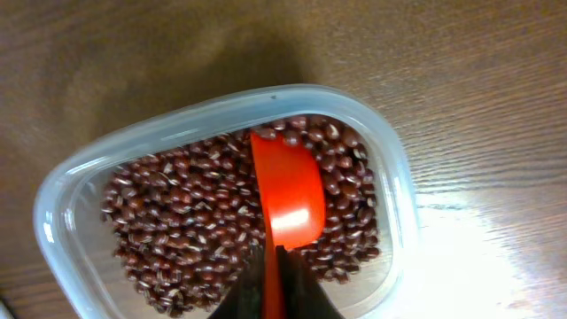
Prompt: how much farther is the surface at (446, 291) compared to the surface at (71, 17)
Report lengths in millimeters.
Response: 39 millimetres

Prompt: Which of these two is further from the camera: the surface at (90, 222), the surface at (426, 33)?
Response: the surface at (426, 33)

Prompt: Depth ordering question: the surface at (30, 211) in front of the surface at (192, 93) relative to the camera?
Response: no

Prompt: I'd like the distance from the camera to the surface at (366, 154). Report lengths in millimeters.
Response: 127 millimetres

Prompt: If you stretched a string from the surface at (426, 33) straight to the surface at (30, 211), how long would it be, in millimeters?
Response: 290 millimetres

